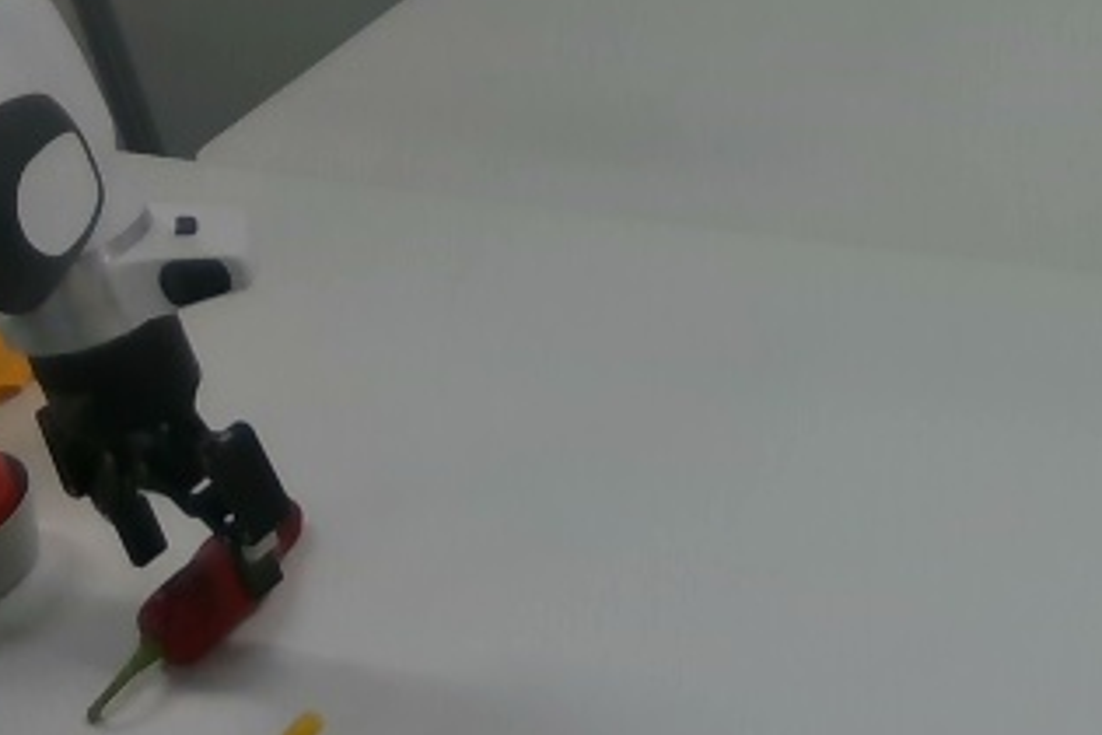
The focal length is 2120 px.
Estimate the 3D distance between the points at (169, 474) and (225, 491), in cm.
3.9
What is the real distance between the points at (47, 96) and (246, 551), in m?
0.27
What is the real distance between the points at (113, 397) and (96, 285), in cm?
6.5
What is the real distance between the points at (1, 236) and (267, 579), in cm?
27.8
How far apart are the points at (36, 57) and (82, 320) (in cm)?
13.2
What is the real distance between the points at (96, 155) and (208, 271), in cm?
7.7
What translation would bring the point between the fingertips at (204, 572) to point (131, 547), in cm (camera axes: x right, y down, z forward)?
-4.3, -1.3, 0.9
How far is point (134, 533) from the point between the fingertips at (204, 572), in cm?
4.8
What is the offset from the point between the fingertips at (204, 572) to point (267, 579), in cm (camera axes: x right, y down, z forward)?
4.5, 0.0, -3.7
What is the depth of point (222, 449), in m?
1.08
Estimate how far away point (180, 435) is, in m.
1.09
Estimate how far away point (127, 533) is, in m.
1.17
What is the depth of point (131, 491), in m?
1.17
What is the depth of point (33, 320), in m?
1.03
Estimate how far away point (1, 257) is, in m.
0.92
